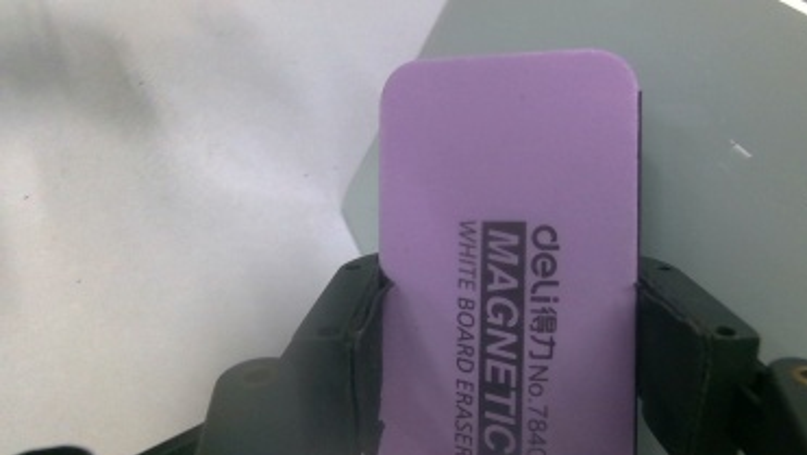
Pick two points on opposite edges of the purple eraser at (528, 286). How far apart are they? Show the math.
Real size ≈ 4.0 cm
Edge pixels: (394, 285), (634, 288)
Size in the image = sqrt((634 - 394)^2 + (288 - 285)^2) = 240 px
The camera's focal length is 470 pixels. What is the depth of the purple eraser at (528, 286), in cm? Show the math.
Depth = focal length * real size / size in the image = 470 * 4.0 / 240 = 7.8 cm
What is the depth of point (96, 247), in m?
0.170
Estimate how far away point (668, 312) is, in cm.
7.1
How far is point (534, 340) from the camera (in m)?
0.077
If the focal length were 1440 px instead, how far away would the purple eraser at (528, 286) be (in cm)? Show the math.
Depth = focal length * real size / size in the image = 1440 * 4.0 / 240 = 24.0 cm
